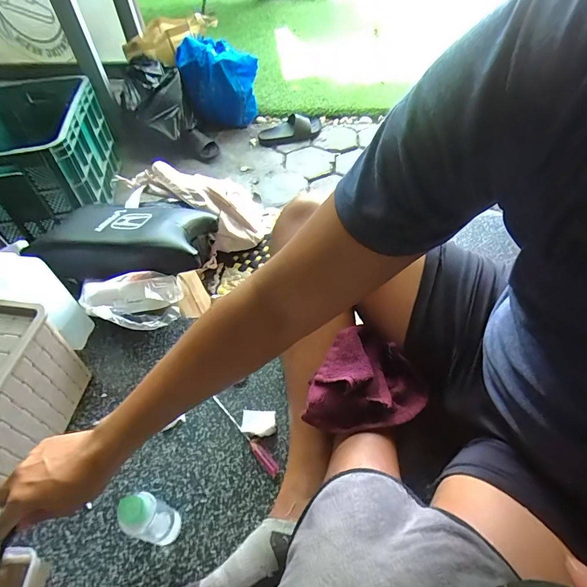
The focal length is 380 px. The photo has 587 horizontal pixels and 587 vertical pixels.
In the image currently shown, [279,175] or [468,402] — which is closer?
[468,402]

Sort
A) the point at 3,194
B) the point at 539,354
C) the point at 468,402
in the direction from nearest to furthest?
the point at 539,354
the point at 468,402
the point at 3,194

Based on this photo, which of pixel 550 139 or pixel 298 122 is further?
pixel 298 122

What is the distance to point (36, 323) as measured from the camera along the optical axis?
0.525 m

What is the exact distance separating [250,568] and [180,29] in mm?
1789

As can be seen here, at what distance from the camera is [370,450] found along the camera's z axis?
1.496 feet

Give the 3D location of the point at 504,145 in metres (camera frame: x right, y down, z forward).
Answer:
(0.127, -0.089, 0.228)

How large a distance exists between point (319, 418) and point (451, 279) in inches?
10.19

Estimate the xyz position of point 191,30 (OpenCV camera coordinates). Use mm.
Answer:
(-390, -1009, 1456)

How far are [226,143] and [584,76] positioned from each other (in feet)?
5.168

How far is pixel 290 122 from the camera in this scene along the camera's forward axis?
5.375ft

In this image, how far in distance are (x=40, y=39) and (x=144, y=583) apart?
83.28 inches

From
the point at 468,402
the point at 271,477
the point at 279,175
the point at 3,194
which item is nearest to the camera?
the point at 468,402

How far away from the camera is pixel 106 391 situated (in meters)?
0.653

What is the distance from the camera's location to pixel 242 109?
5.312ft

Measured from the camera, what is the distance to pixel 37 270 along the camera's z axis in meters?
0.606

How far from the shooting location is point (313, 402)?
18.92 inches

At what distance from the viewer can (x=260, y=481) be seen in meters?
0.547

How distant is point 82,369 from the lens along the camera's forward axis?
0.639 metres

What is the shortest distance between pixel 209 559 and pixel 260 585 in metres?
0.108

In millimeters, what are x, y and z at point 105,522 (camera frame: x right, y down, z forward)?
(-261, 317, 525)

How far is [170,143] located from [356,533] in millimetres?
1575
